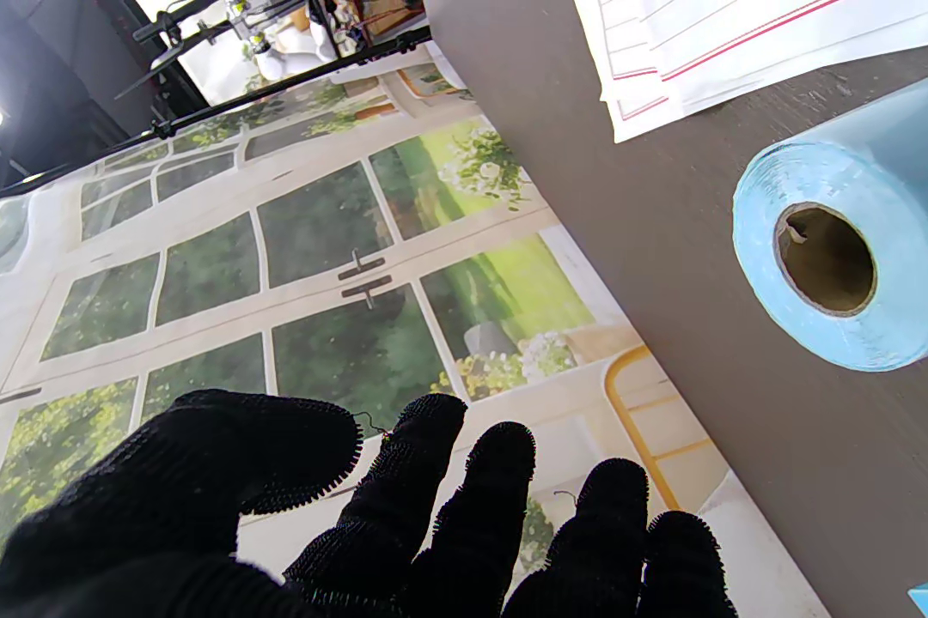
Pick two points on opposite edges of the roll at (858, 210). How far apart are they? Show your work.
True size ~ 8.8 cm
Opposite edges: (858, 108), (858, 370)
Apparent size = 370 - 108 = 262 px
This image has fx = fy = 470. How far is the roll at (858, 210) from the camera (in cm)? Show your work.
Distance from the camera = focal length * true size / apparent size = 470 * 8.8 / 262 = 15.8 cm
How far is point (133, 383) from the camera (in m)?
0.642
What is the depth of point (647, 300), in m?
0.476
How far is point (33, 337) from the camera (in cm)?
74.9
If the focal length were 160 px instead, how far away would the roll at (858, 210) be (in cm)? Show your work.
Distance from the camera = focal length * true size / apparent size = 160 * 8.8 / 262 = 5.4 cm
